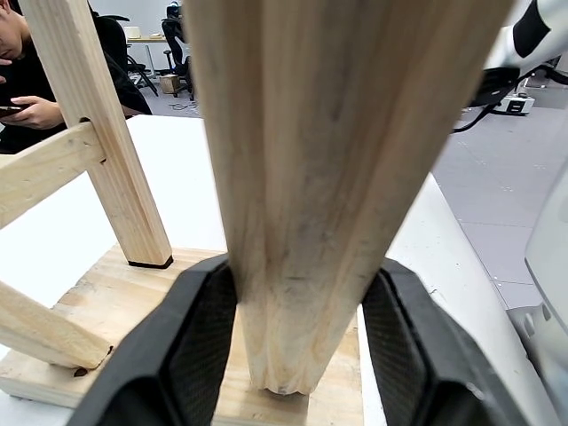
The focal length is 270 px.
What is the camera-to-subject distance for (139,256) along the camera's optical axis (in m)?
0.237

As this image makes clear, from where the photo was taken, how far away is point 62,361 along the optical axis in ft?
0.522

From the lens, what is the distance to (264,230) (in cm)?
6.5

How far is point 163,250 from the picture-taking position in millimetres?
239

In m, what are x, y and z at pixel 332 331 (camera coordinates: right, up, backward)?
(0.015, -0.036, -0.098)

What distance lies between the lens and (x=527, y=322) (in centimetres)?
22.6

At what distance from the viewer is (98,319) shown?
0.203m

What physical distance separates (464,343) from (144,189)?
0.223m

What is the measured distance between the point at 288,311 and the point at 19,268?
1.052ft

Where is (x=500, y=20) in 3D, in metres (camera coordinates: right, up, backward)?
(0.029, 0.029, -0.037)

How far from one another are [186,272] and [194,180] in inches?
14.73

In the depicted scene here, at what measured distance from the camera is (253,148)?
0.054 m

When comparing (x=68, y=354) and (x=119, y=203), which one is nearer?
(x=68, y=354)

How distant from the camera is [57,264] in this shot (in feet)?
0.890

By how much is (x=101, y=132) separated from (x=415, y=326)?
213mm

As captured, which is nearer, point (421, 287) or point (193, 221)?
point (421, 287)

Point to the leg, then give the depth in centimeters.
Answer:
[302,177], 5.5 centimeters

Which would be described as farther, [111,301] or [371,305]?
[111,301]
